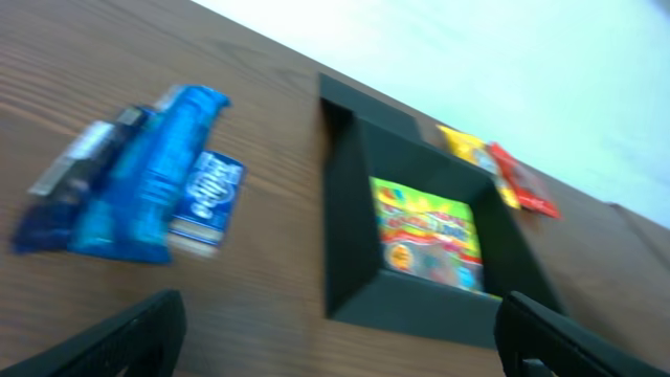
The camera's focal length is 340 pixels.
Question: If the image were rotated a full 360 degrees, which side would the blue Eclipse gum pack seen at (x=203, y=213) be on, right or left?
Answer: Left.

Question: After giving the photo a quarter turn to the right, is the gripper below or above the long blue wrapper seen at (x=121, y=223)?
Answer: Below.

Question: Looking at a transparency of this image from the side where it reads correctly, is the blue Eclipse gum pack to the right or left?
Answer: Left.

